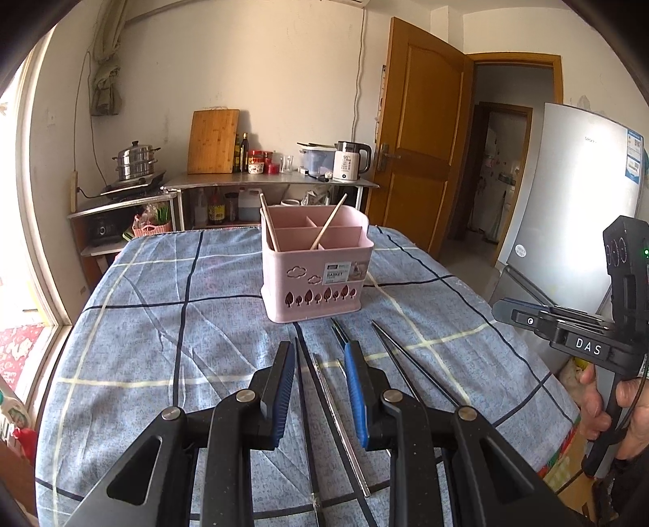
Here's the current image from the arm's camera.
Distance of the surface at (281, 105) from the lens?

132.6 cm

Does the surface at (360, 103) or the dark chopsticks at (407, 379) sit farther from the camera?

The surface at (360, 103)

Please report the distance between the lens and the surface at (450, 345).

33.1 cm

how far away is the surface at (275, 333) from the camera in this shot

32.0 cm

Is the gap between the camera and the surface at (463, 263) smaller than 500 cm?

Yes

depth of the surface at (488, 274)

227.0 cm

